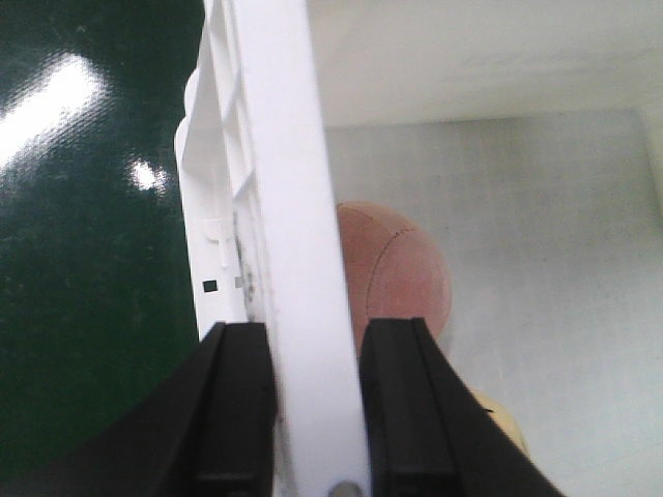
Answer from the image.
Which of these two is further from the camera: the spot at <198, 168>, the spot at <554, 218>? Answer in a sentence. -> The spot at <554, 218>, it's more distant.
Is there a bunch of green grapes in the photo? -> No, there isn't.
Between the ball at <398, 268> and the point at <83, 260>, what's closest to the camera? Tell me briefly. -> Looks like the ball.
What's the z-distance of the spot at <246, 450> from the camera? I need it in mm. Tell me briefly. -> Roughly 78 mm.
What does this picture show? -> Two black gripper fingers are on either side of the rim of a white bin that holds a round pinkish-orange object and a partly hidden yellowish one, with a shiny dark green surface outside the bin.
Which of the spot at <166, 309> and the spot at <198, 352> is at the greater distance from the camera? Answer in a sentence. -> My answer is the spot at <166, 309>.
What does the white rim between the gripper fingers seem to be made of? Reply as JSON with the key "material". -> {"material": "plastic"}
